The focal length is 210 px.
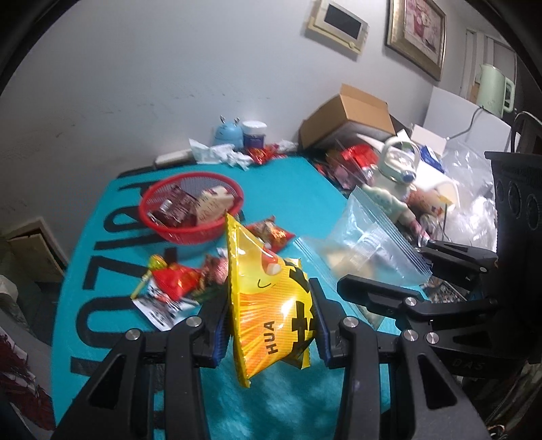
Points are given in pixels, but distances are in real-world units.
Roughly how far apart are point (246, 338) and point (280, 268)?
0.037m

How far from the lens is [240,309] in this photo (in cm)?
7.9

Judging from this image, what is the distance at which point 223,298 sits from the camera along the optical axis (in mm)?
91

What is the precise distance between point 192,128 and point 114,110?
0.851 ft

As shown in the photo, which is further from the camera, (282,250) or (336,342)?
(282,250)

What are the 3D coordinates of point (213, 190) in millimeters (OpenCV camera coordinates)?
(-96, -66, 339)

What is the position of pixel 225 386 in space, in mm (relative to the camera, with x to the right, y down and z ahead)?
(-48, 170, 174)

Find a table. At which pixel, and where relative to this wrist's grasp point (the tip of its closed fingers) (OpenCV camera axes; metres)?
(298,190), offset (0.066, -0.125, 0.341)

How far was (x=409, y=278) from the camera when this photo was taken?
122 mm

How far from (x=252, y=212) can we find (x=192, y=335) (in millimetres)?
342

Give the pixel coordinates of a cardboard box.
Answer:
(349, 115)

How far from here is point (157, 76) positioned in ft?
1.278

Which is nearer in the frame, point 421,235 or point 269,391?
point 269,391

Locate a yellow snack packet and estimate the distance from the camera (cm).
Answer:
(268, 305), 8.4 cm

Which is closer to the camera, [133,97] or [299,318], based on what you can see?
[299,318]

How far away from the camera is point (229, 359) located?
0.199 meters

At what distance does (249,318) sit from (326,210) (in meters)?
0.373

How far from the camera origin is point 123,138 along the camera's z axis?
458 mm

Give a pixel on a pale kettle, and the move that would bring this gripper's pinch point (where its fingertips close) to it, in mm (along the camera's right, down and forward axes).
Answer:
(396, 169), offset (240, -147, 200)

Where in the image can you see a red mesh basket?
(163, 203)

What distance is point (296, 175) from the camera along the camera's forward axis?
524mm

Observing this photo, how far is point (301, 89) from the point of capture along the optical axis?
0.565 meters
